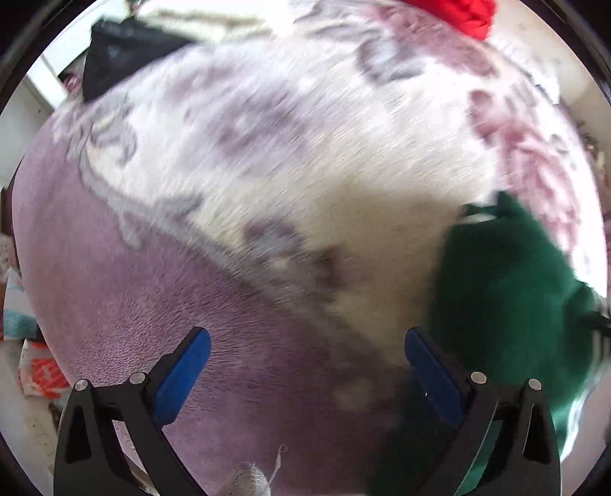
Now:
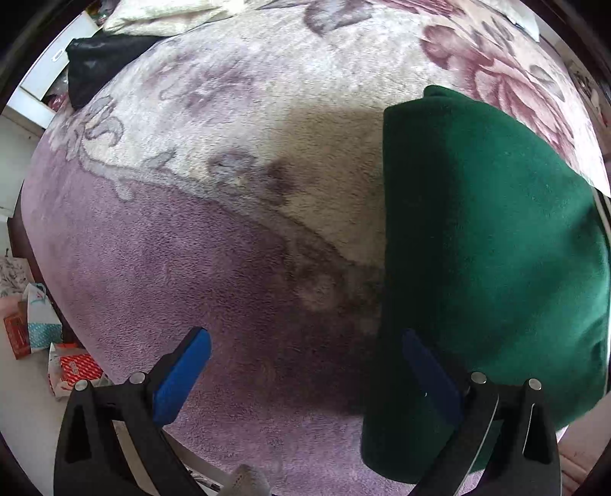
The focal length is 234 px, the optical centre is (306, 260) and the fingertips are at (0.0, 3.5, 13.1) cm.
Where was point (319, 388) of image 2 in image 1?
[338, 472]
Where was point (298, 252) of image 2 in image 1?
[340, 355]
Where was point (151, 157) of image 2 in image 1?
[169, 198]
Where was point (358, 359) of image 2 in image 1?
[378, 448]
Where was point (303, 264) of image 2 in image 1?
[344, 367]
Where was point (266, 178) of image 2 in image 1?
[315, 268]
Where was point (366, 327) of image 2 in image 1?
[391, 422]
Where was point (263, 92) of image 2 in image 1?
[315, 149]
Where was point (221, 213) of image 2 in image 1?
[258, 300]
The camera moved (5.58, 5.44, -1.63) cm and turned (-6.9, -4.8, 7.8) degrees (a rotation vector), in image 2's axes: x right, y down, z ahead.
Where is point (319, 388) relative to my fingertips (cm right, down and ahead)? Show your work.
Same point in image 1: (338, 472)
Lens distortion: too large to triangulate
Depth by eye ~ 17.7 cm
Right of the camera ~ 1.1 cm
Down from the camera ~ 10.9 cm
Offset = (right, down, depth) - fingertips = (1.1, 10.9, 17.7) - (0.0, 3.5, 13.1) = (1.1, 7.4, 4.6) cm
Would closing now pinch that exact spot? no
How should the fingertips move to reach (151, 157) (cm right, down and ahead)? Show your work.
Same point in image 1: (169, 198)
Lens distortion: too large to triangulate
Depth by eye ~ 19.9 cm
Right of the camera ~ -17.3 cm
Down from the camera ~ -11.5 cm
Offset = (right, down, depth) - fingertips = (-17.3, -11.5, 19.9) - (0.0, 3.5, 13.1) = (-17.3, -15.0, 6.8) cm
Would closing now pinch that exact spot? no
